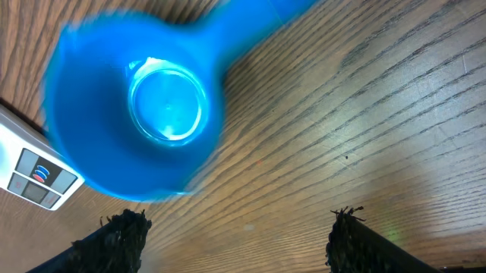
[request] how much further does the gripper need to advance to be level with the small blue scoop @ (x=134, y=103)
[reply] It's 83 mm.
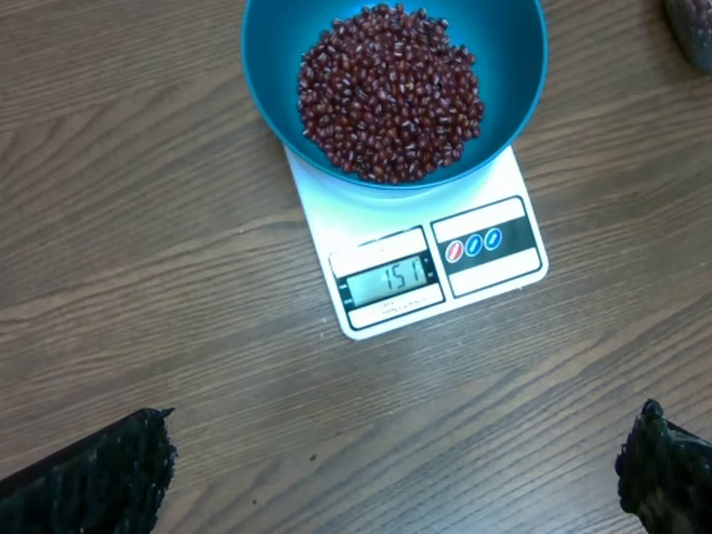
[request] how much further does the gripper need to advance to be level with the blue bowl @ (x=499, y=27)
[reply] It's 273 mm.
